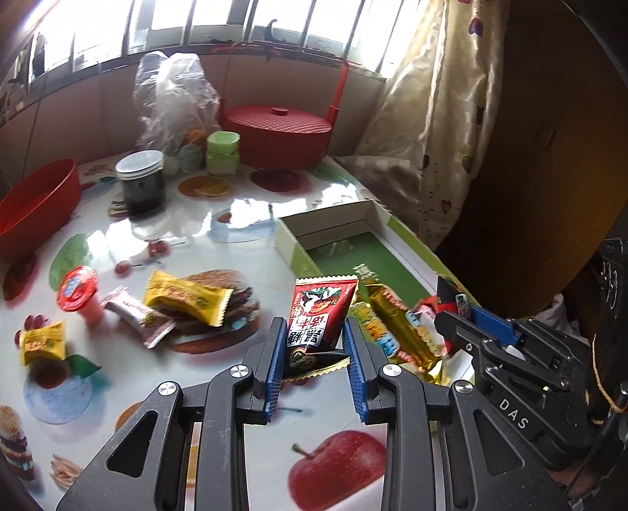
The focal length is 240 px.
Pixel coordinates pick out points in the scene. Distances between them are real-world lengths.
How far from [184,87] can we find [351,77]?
48.2cm

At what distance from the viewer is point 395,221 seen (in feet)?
0.977

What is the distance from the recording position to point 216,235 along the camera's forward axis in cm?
26.0

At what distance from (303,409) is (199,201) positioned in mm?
278

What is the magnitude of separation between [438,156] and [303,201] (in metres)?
0.460

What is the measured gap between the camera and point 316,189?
1.230 ft

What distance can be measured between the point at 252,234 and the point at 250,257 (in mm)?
36

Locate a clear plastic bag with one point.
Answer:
[172,98]

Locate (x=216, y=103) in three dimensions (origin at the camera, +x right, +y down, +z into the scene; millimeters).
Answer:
(-158, -265, 311)

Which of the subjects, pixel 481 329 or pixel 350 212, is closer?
pixel 481 329

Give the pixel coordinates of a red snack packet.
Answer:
(319, 314)

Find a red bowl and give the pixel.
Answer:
(35,204)

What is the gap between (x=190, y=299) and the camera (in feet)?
0.593

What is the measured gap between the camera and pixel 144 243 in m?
0.227

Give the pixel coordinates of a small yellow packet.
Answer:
(41,342)

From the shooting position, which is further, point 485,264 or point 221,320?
point 485,264

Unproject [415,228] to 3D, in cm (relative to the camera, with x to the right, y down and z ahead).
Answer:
(28.1, -9.7, 61.4)

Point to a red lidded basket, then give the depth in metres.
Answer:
(274, 133), 0.345 metres

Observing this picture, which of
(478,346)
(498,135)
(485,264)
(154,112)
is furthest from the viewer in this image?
(485,264)

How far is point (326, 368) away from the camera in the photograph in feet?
0.321

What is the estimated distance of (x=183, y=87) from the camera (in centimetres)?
26.7

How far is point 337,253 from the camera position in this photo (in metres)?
0.279

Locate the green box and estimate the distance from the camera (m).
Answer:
[302,258], 0.222 m
